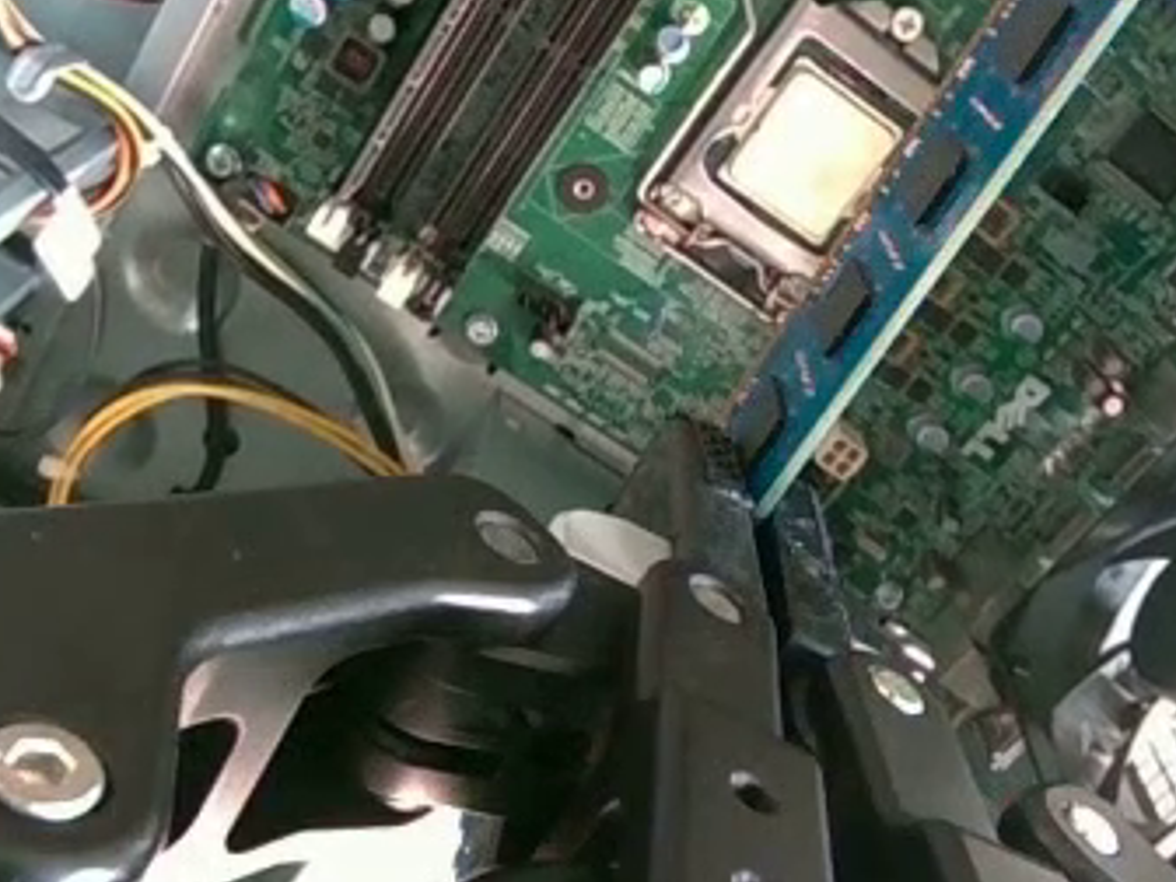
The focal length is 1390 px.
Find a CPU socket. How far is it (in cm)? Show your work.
Pixel: (785, 145)
Edges: (704, 271), (877, 4)
Size in the image = √((877 − 704)² + (271 − 4)²) = 318 px
True size ≈ 7.0 cm
Depth = focal length × true size / size in the image = 1390 × 7.0 / 318 = 30.6 cm
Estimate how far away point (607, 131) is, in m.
0.319
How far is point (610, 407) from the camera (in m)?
0.355
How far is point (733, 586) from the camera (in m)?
0.131
